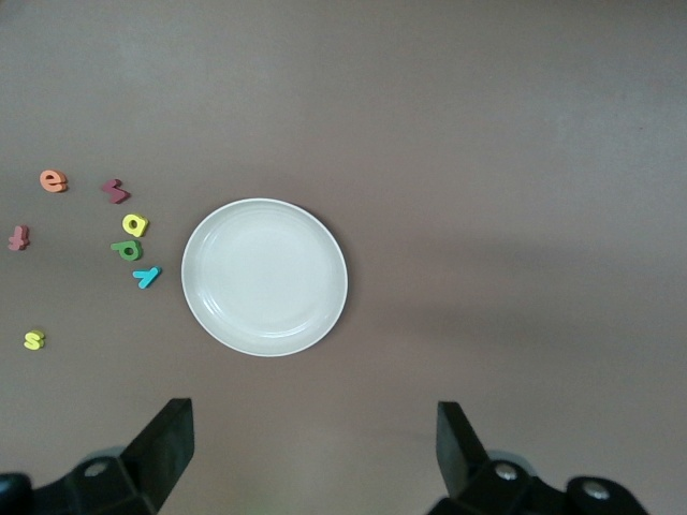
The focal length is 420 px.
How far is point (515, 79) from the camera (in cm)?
45.3
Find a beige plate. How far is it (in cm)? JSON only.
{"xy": [263, 275], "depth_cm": 51.5}
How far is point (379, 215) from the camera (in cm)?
49.6
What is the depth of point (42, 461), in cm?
60.4
